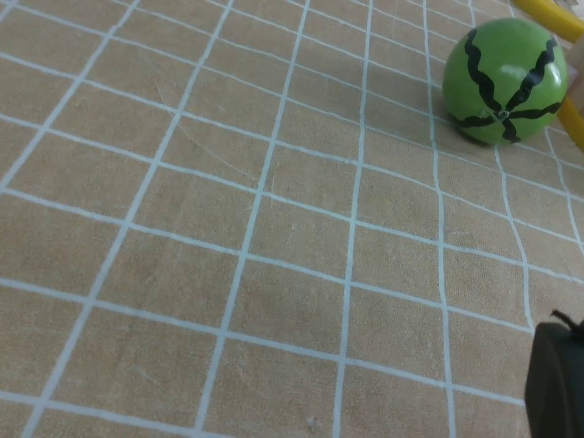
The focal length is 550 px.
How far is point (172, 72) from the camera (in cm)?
29.9
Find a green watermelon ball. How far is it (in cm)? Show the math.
Pixel: (505, 81)
Opposite edges: (443, 81), (567, 81)
Size in the image = 567 - 443 = 124 px
True size ≈ 7.3 cm
Distance from the camera = focal length × true size / size in the image = 550 × 7.3 / 124 = 32.4 cm
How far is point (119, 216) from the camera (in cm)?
22.9
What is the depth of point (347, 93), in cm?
34.8
